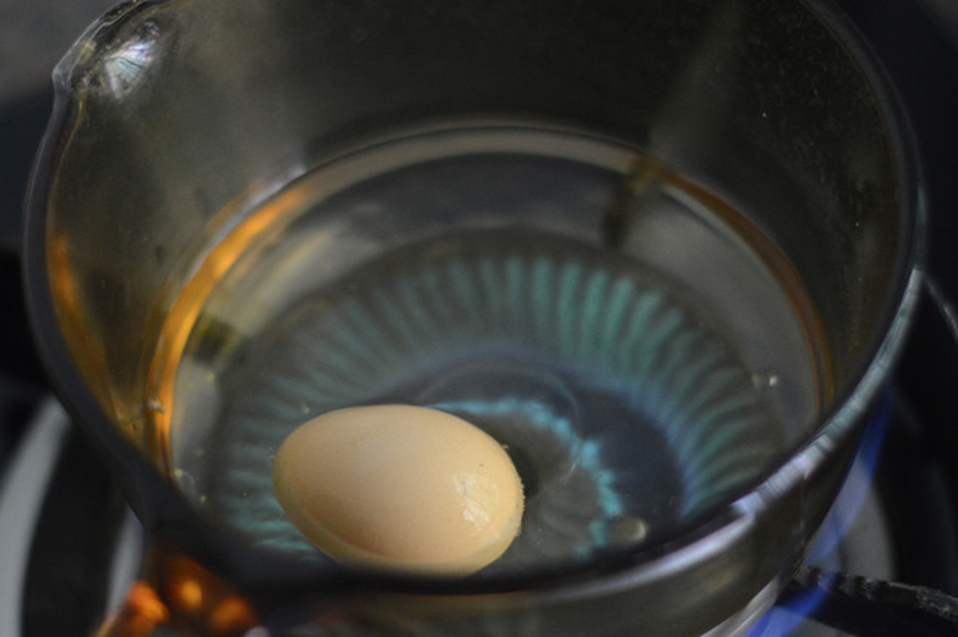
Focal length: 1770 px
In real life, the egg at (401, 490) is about 5.4 centimetres long.
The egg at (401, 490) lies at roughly 37.8 centimetres from the camera.
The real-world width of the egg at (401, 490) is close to 3.5 centimetres.
